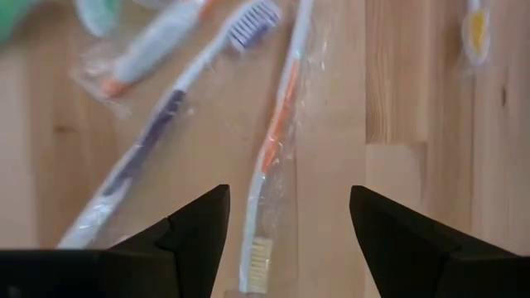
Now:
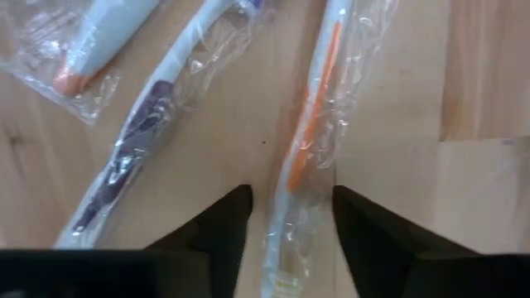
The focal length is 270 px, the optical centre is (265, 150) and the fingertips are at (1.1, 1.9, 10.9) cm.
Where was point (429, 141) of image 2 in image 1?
[358, 144]
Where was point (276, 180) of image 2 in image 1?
[254, 165]
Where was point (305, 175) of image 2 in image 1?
[274, 160]
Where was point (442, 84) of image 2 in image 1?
[365, 101]
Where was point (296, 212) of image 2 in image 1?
[268, 190]
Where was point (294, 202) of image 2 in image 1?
[266, 181]
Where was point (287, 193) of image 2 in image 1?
[262, 173]
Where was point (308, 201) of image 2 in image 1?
[276, 182]
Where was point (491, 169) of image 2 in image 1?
[402, 164]
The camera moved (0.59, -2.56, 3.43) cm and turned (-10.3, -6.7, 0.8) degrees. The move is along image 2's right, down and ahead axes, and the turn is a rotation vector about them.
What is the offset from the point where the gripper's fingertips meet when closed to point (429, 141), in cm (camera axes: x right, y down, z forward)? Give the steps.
Match in image 1: (358, 144)
Lens distortion: small
Without the rotation = (358, 144) rotated by (10.3, 6.7, -0.8) degrees = (397, 91)
Parallax in y = 91 - 141 = -50 px
Pixels from centre = 91 - 150 = -59 px
Depth = (focal length * move down - pixels from centre * move ahead) / parallax = (270 * (-2.56) - (-59) * 3.43) / (-50) = (-691.2 - (-202.37)) / (-50) = -488.83 / (-50) = 9.8 cm
Right of the camera = (x - centre x) * depth / focal length = (429 - 265) * 9.8 / 270 = 6.0 cm
Down from the camera = (y - centre y) * depth / focal length = (141 - 150) * 9.8 / 270 = -0.3 cm
Offset = (right, down, depth) - fingertips = (6.0, -0.3, 9.8) - (1.1, 1.9, 10.9) = (4.9, -2.2, -1.1) cm
If I closed now, would that point be between the fingertips? no
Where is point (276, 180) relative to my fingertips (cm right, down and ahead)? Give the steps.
Match in image 1: (254, 165)
Lens distortion: small
Without the rotation = (254, 165) rotated by (10.3, 6.7, -0.8) degrees = (286, 116)
Parallax in y = 116 - 180 = -64 px
Pixels from centre = 116 - 150 = -34 px
Depth = (focal length * move down - pixels from centre * move ahead) / parallax = (270 * (-2.56) - (-34) * 3.43) / (-64) = (-691.2 - (-116.62)) / (-64) = -574.58 / (-64) = 9.0 cm
Right of the camera = (x - centre x) * depth / focal length = (276 - 265) * 9.0 / 270 = 0.4 cm
Down from the camera = (y - centre y) * depth / focal length = (180 - 150) * 9.0 / 270 = 1.0 cm
Offset = (right, down, depth) - fingertips = (0.4, 1.0, 9.0) - (1.1, 1.9, 10.9) = (-0.7, -0.9, -1.9) cm
If I closed now, would that point be between the fingertips? maybe
